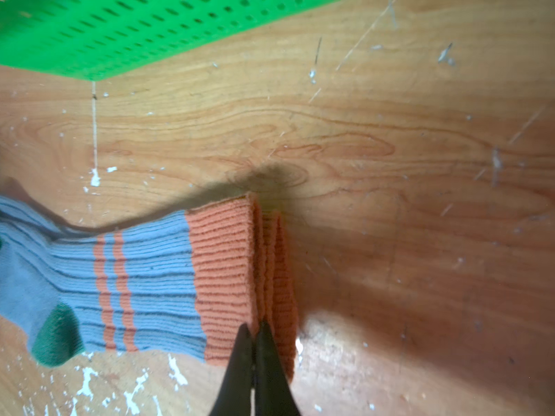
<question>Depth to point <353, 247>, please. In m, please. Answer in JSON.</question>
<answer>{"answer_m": 0.112}</answer>
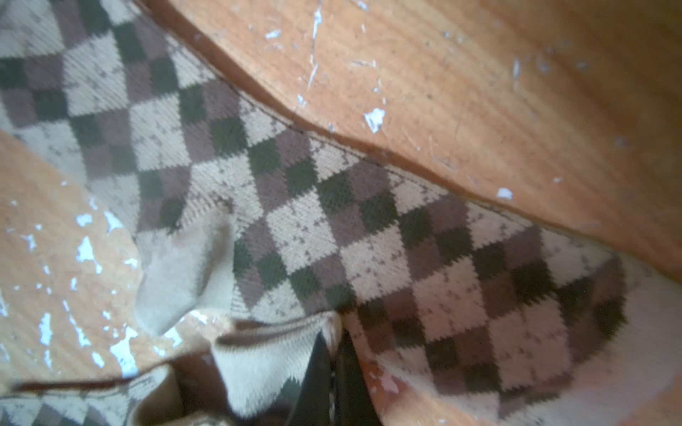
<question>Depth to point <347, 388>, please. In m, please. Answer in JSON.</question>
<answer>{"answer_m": 0.067}</answer>
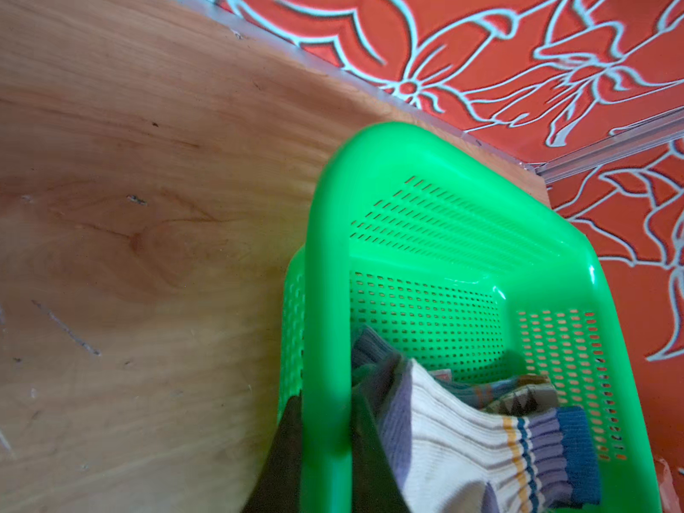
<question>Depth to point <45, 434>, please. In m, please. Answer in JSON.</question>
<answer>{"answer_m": 0.110}</answer>
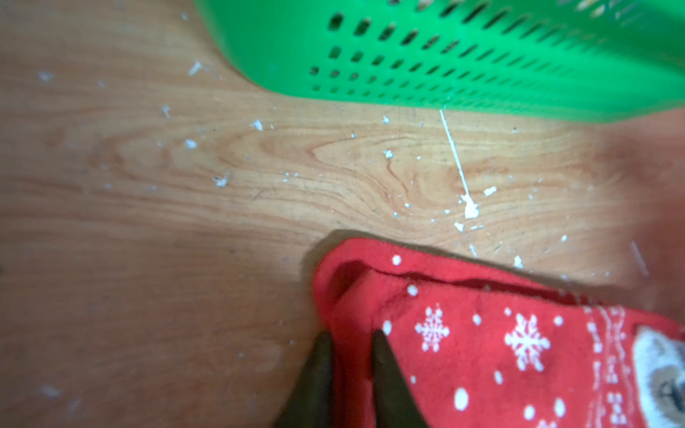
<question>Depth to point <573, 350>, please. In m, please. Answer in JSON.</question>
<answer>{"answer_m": 0.136}</answer>
